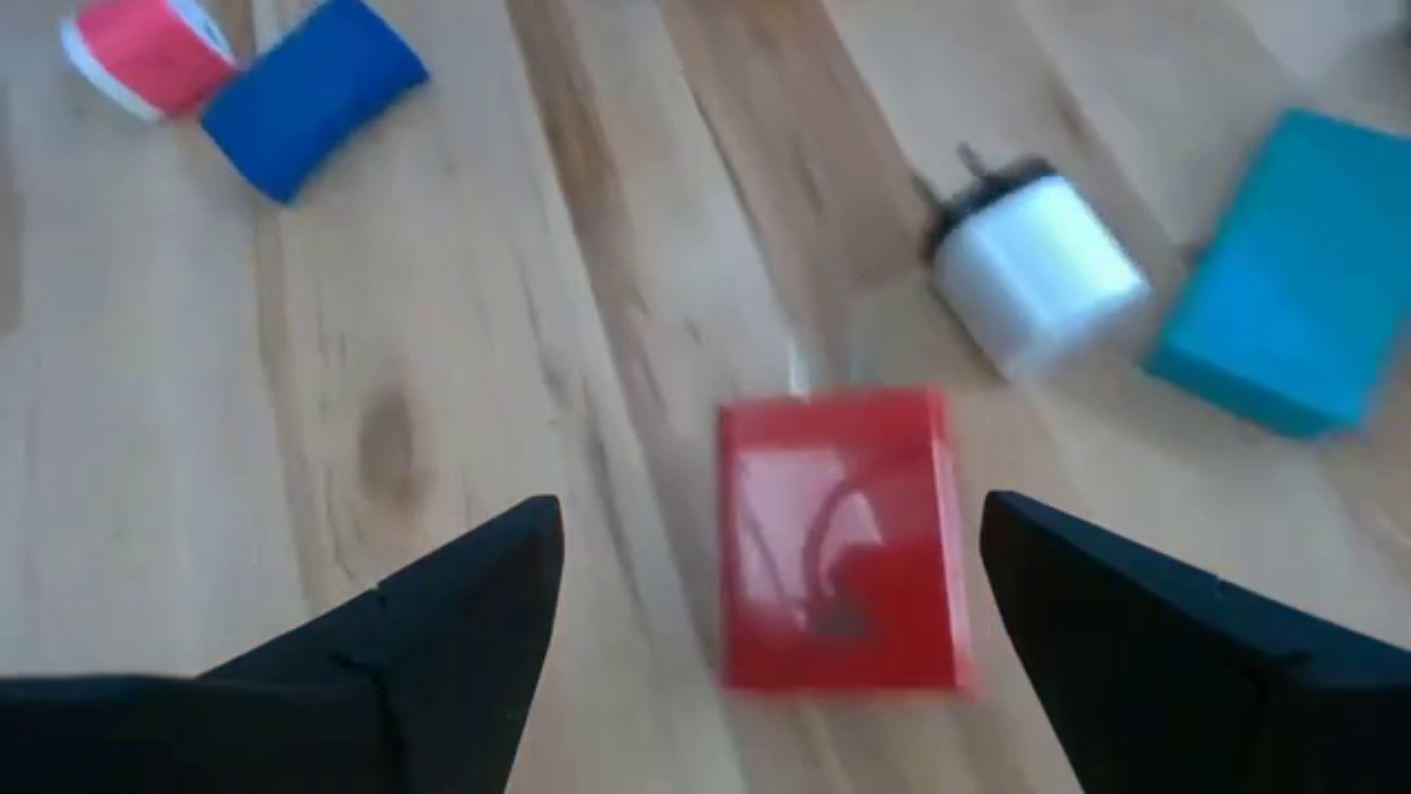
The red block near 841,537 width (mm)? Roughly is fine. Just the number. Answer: 44
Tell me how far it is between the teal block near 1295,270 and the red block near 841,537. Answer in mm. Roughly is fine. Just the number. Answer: 106
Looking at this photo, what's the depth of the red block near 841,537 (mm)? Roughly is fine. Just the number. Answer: 133
